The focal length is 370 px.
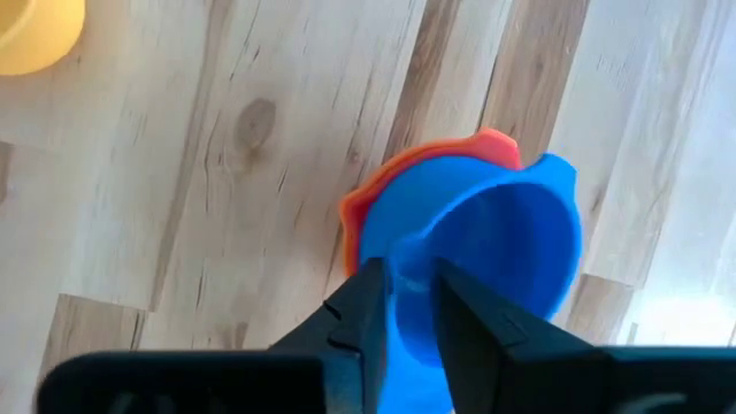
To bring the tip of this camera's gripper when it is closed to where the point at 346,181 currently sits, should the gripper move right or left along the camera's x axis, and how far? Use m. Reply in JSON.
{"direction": "left", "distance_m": 0.025}

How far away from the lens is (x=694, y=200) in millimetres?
226

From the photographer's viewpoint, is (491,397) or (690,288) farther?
(690,288)

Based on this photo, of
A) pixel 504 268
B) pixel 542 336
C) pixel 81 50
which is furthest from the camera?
pixel 81 50

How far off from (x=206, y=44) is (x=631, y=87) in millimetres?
232

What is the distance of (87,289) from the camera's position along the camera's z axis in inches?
6.96

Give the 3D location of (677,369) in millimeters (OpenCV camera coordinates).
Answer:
(28, 15, 34)

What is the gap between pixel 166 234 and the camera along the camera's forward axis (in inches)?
7.10

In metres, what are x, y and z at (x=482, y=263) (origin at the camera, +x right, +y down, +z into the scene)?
(0.041, 0.021, 0.142)

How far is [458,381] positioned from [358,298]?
2.9 cm

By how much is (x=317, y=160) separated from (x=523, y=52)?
0.413 ft

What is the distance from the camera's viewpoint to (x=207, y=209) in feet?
0.60

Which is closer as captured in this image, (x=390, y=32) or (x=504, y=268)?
(x=504, y=268)

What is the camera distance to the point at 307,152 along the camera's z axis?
0.19 metres

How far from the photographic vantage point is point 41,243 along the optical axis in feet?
0.56

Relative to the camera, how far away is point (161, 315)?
183 mm

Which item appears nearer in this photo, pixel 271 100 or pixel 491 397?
pixel 491 397

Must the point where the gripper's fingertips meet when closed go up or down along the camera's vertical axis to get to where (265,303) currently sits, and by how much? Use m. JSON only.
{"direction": "down", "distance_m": 0.030}

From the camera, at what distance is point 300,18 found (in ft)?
0.60

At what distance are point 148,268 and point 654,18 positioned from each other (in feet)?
1.00

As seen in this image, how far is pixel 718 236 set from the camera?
23.1 centimetres

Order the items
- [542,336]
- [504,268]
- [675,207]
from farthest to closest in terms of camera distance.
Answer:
[675,207]
[504,268]
[542,336]

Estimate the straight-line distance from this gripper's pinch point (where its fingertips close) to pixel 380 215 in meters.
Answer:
0.03

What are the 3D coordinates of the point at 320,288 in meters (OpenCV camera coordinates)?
(-0.028, 0.042, 0.195)

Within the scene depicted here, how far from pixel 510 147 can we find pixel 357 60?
92 millimetres

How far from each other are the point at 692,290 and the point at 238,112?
28.8 cm

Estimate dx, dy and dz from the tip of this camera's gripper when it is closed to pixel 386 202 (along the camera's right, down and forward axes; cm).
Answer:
(-0.6, -2.0, 1.9)
